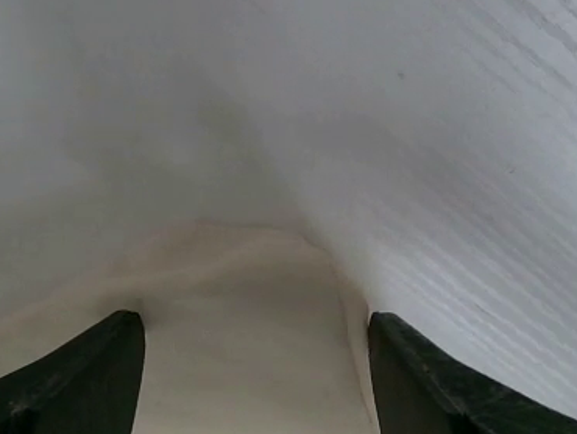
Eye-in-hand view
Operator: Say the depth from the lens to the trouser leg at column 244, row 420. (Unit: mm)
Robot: 180 mm
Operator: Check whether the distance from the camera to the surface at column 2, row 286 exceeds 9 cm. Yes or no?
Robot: yes
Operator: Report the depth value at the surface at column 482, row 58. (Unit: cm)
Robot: 14.9 cm
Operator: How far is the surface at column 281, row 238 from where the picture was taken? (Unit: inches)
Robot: 6.5 in
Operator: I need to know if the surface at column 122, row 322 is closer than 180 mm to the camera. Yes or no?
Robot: yes
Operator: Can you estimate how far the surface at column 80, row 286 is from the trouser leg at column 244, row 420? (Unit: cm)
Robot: 6.3 cm
